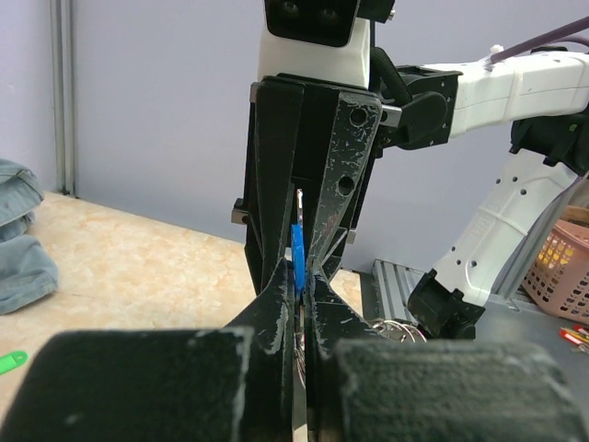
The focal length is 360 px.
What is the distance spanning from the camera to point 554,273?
75.0 cm

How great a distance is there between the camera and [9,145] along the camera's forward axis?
662mm

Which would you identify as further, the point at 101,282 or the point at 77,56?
the point at 77,56

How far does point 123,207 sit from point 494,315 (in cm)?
84.6

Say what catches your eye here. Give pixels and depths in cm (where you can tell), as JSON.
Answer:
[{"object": "blue plastic key tag", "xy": [295, 262], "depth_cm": 12.5}, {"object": "green tag", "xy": [11, 361]}]

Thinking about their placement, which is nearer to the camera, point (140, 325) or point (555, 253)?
point (140, 325)

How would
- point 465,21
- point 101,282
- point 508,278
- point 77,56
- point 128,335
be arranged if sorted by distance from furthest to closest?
point 508,278
point 77,56
point 465,21
point 101,282
point 128,335

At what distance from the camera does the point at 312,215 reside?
0.571 feet

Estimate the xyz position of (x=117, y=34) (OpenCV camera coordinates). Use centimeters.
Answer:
(-35.7, -36.7, 69.7)

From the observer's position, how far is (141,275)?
58.4 cm

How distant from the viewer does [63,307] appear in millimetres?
486

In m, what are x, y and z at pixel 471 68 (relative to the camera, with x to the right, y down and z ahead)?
(0.151, -0.134, 0.313)

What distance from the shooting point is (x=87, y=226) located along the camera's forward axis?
2.215 ft

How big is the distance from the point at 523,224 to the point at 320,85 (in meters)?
0.362

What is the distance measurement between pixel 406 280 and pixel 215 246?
408mm

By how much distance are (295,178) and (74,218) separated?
0.665 m

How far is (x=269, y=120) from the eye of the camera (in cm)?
17.2

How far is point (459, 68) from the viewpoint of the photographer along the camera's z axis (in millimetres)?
307
